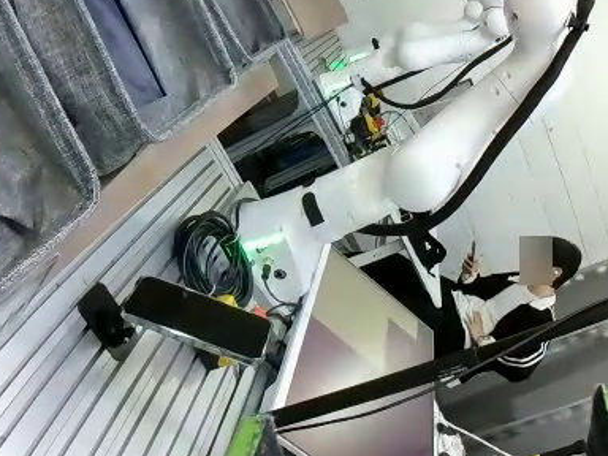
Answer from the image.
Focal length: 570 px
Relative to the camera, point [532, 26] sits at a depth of 78.5 cm.
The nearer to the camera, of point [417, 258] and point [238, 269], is point [238, 269].
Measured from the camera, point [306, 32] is 192.8 cm away.
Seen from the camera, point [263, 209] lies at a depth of 99.5 cm.
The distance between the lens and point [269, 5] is 96.5 cm.
